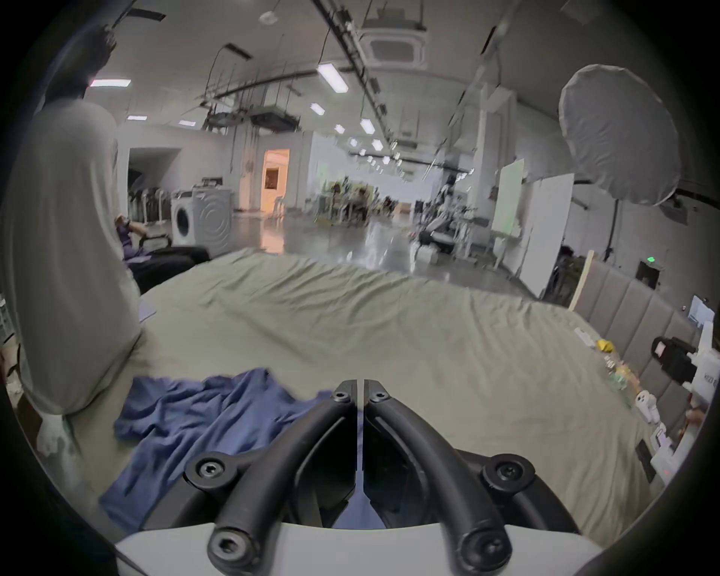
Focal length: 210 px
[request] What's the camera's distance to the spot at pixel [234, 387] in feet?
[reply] 1.0 ft
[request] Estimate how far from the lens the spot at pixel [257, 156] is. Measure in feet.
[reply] 19.3 ft
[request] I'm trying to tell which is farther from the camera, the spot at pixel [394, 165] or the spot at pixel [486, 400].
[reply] the spot at pixel [394, 165]
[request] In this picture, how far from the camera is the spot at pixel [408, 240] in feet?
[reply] 14.8 ft
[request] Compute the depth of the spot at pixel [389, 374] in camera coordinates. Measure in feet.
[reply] 1.3 ft
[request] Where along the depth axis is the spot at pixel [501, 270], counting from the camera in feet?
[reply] 11.2 ft
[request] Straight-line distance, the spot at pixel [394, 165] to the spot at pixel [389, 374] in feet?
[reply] 25.4 ft
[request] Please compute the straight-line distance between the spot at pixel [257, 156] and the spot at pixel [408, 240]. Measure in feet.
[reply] 19.4 ft
